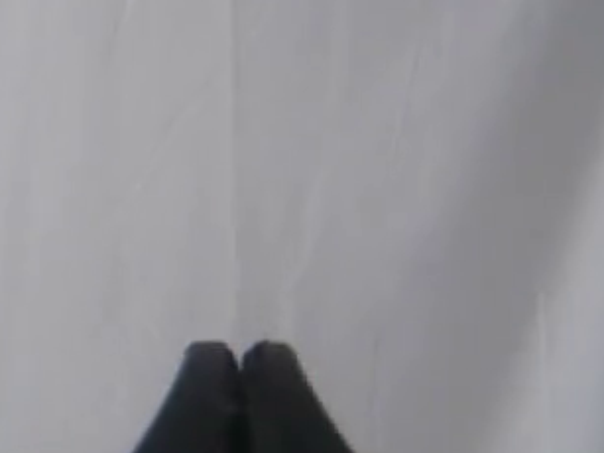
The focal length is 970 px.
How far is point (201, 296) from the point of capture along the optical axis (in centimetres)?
66.7

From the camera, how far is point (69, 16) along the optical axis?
65.3 cm

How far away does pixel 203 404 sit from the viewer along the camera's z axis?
10.2cm

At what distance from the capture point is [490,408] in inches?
26.55

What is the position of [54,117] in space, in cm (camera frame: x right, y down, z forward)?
(-17.2, -7.6, 65.9)

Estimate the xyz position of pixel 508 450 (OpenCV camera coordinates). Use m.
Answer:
(0.137, 0.148, 0.676)

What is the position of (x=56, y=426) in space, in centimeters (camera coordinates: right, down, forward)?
(-17.2, 13.9, 67.7)

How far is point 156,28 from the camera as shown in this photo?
2.145 feet

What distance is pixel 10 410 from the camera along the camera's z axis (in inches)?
26.64

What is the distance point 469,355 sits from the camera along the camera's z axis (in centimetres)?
67.1

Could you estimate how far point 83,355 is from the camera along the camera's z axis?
2.208ft

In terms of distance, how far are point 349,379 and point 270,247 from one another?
4.07 inches

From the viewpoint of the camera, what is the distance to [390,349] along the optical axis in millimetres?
669
